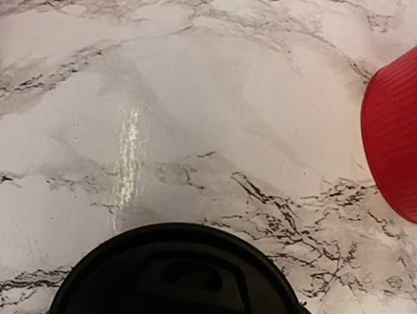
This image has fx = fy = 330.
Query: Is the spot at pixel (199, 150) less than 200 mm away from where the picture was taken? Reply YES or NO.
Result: YES
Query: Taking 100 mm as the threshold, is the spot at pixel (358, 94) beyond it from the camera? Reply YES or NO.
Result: YES
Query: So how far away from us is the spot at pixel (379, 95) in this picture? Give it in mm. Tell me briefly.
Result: I'd estimate 165 mm.
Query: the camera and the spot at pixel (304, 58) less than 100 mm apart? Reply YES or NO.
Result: NO
